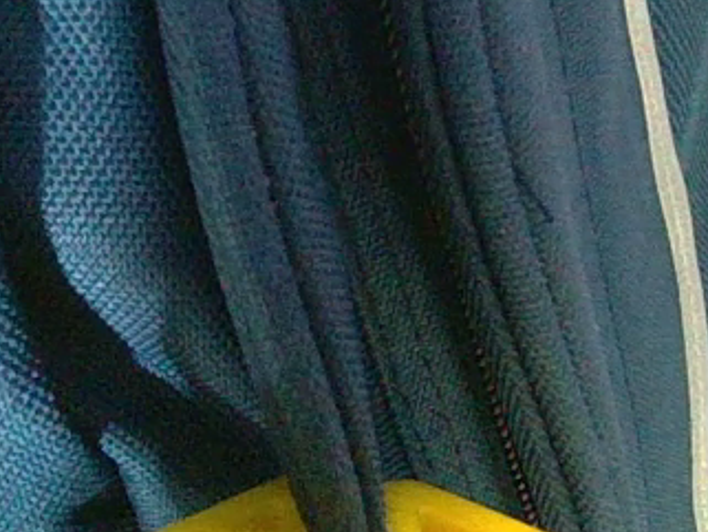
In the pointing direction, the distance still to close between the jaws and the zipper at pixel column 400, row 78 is 0.007 metres.
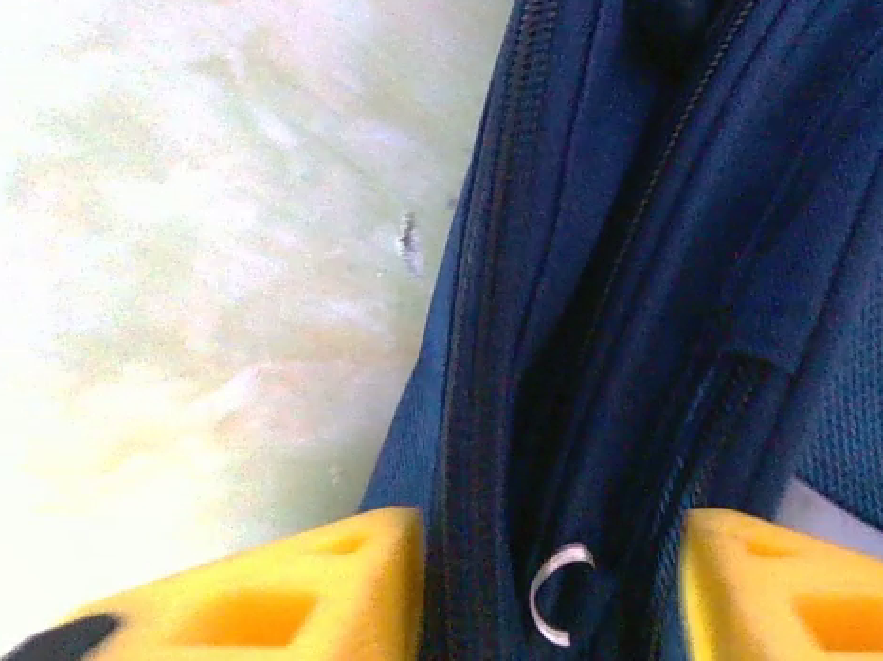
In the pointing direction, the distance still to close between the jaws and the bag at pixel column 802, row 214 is 0.039 metres.
